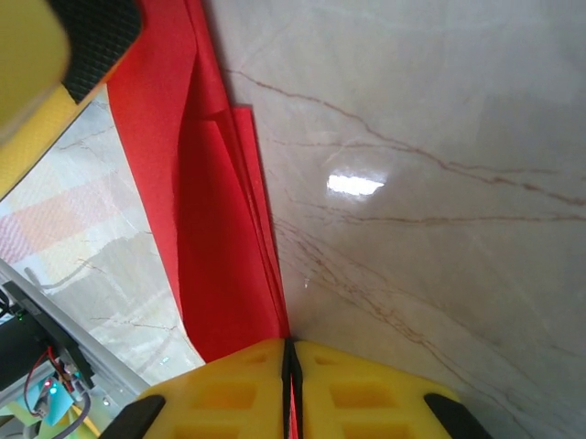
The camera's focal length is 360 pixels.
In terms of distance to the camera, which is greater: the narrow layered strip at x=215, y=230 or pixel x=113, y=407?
pixel x=113, y=407
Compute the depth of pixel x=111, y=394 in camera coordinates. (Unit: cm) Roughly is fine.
35 cm
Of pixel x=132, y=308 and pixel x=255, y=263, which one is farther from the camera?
pixel x=132, y=308
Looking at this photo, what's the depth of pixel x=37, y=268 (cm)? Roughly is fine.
29 cm
